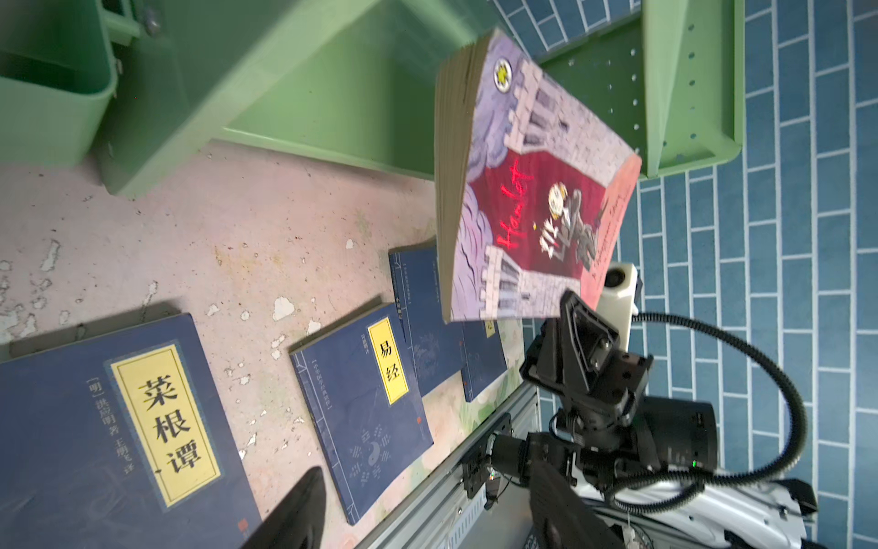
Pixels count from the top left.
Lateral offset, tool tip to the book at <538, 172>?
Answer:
It comes to 7.1 centimeters right.
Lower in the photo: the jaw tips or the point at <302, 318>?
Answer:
The jaw tips are lower in the photo.
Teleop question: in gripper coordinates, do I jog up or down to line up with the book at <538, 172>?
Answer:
Move up.
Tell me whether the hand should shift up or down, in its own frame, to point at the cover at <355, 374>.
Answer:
Go down.
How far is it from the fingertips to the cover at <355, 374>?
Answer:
It measures 24.3 centimeters.
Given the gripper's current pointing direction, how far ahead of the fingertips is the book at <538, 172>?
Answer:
I'd say 14.2 centimeters.
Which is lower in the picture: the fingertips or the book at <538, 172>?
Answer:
The fingertips are lower in the picture.
